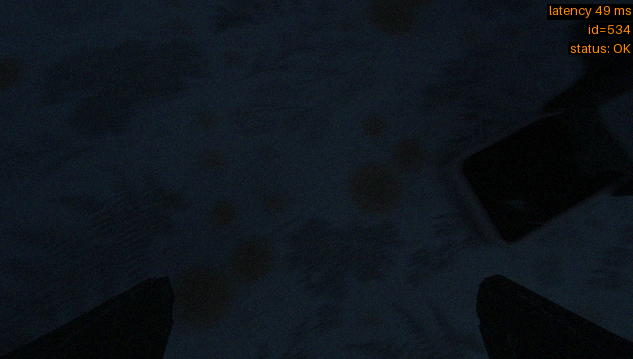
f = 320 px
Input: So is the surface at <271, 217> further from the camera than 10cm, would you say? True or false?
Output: True.
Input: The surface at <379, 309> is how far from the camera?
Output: ~22.1cm.
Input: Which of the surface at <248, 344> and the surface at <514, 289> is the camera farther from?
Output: The surface at <248, 344>.
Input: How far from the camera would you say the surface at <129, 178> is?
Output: ~23.6cm.
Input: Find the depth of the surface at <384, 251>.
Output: ~23.3cm.
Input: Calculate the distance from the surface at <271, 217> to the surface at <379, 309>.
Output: ~9.9cm.
